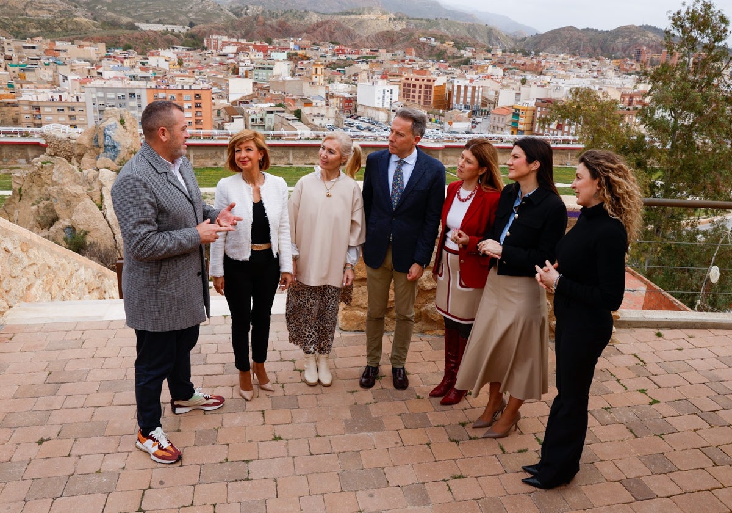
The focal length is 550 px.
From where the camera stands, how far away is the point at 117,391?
3350 mm

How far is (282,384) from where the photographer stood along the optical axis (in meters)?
3.54

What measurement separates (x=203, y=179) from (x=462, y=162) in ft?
93.9

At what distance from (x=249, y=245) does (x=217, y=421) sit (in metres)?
1.01

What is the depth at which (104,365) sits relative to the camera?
143 inches

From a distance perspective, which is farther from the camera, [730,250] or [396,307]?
[730,250]

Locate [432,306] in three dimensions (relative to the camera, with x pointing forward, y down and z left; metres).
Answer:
(4.25, 0.38, -0.51)

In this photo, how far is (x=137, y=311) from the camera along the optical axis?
2662 millimetres

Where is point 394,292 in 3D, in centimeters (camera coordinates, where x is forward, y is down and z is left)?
(342, 22, -18)

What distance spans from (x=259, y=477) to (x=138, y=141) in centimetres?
2143

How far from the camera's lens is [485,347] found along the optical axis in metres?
2.98

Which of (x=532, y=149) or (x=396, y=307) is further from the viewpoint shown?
(x=396, y=307)

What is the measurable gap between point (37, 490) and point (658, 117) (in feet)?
54.2

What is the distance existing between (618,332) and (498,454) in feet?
6.39

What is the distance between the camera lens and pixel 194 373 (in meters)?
3.63

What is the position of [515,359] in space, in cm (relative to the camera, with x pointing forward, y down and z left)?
(293, 54, -79)

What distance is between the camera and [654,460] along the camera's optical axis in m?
2.91

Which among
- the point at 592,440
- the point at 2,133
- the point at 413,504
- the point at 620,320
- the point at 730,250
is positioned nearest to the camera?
the point at 413,504

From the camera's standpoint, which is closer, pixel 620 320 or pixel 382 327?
pixel 382 327

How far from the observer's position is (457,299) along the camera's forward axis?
10.4 ft

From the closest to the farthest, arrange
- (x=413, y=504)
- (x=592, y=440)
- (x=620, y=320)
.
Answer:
(x=413, y=504), (x=592, y=440), (x=620, y=320)

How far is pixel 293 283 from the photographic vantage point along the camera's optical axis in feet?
11.3

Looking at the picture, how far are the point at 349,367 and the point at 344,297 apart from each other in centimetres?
51
